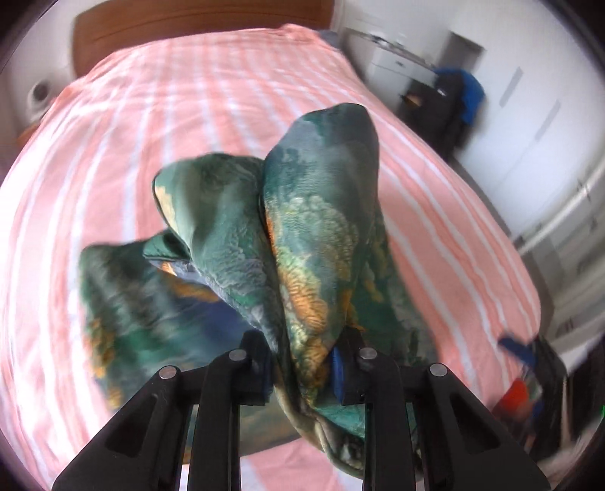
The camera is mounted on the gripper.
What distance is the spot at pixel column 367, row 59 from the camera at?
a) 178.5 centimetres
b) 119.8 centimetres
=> b
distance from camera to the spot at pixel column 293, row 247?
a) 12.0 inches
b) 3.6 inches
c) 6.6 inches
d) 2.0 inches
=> b
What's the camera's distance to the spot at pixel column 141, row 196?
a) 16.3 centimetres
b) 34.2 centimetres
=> b
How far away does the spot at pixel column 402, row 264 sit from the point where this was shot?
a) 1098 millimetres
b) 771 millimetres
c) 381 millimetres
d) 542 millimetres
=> c
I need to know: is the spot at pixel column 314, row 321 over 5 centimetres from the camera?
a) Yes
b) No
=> a
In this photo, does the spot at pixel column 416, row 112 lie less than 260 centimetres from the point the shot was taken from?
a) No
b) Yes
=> b
